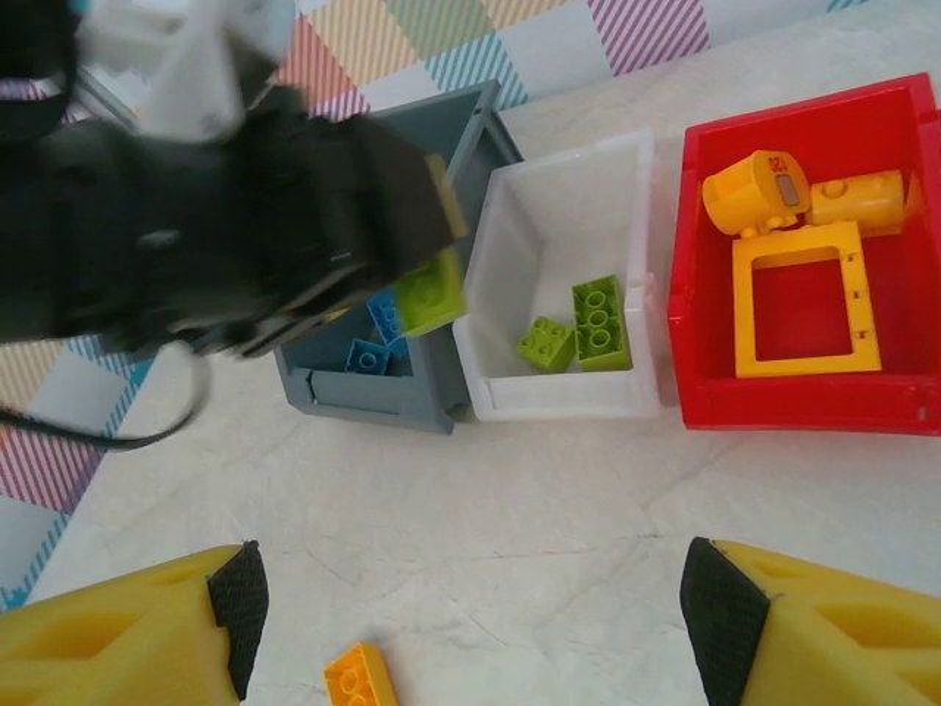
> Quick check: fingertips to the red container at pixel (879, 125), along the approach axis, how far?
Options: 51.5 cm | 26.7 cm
26.7 cm
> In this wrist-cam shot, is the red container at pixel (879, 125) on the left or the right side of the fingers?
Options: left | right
right
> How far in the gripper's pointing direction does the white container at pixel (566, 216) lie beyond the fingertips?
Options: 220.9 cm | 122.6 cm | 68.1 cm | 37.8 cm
37.8 cm
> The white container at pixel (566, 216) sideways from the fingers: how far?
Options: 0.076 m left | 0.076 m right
0.076 m right
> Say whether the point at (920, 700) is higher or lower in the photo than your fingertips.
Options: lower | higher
lower
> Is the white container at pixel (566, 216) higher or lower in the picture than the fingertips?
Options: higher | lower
higher
